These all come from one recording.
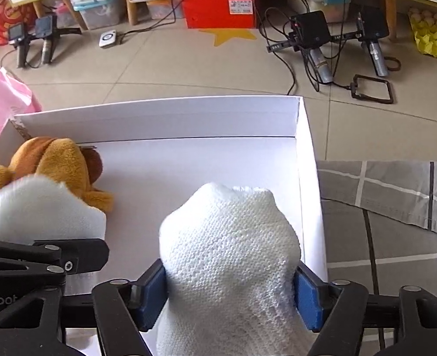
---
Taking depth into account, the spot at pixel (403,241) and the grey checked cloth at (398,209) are three centimetres apart.
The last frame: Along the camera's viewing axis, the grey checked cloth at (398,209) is twenty-one centimetres out.
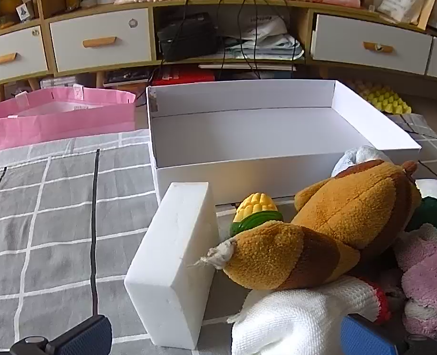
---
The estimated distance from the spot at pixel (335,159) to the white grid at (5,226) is thirty-one centimetres.
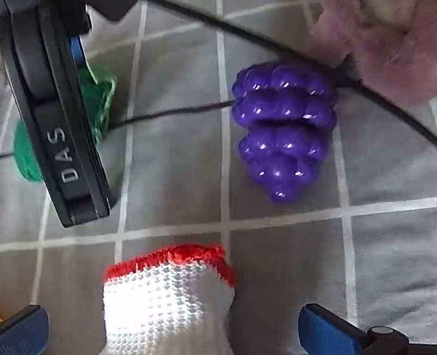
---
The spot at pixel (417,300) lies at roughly nineteen centimetres from the camera.
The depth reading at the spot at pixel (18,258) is twenty-eight centimetres.
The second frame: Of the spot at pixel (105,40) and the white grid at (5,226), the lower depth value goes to the white grid at (5,226).
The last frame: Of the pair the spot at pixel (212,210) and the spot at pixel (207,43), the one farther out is the spot at pixel (207,43).
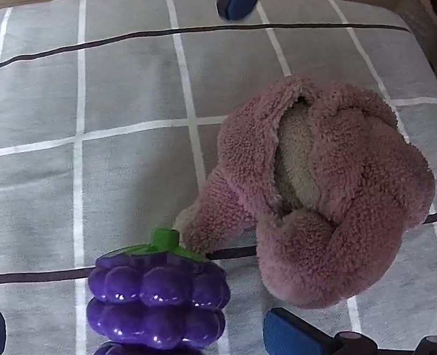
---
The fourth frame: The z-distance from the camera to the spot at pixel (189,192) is nineteen centimetres.
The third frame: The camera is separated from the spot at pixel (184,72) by thirty centimetres.
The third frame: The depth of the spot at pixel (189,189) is twenty-six centimetres.
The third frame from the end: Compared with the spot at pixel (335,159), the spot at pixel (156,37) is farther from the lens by seventy centimetres.
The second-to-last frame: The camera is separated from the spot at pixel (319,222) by twenty-three centimetres.
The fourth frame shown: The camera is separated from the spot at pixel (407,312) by eighteen centimetres.
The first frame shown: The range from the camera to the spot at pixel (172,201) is twenty-four centimetres.
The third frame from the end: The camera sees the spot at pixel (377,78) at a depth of one hundred thirty centimetres.
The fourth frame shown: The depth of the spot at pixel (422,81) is twenty-five centimetres.
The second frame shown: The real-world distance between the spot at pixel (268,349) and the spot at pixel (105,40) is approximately one hundred three centimetres.
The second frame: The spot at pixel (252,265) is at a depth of sixteen centimetres.
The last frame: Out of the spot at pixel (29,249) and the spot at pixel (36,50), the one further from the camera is the spot at pixel (36,50).
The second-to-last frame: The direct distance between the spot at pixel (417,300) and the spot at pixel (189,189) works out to sixteen centimetres.
